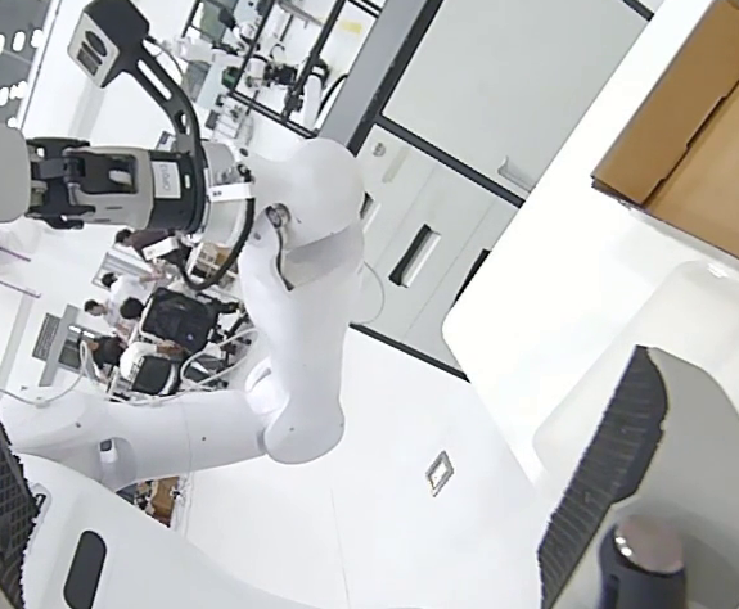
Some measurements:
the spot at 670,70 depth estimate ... 66.7 cm
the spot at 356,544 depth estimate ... 296.5 cm
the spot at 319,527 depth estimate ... 339.0 cm
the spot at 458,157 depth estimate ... 109.1 cm
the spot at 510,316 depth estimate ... 86.0 cm
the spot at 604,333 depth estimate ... 67.5 cm
